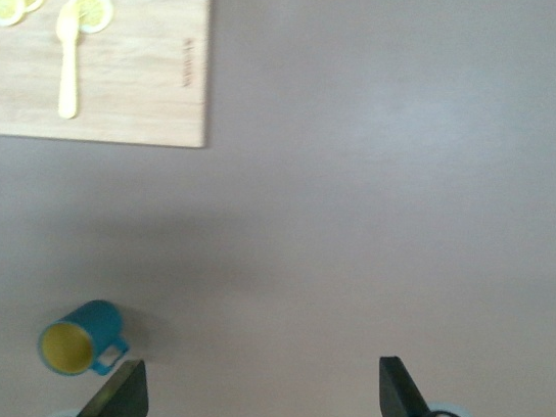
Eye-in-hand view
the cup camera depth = 0.60 meters
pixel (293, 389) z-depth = 0.65 meters
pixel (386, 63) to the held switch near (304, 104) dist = Not in this picture
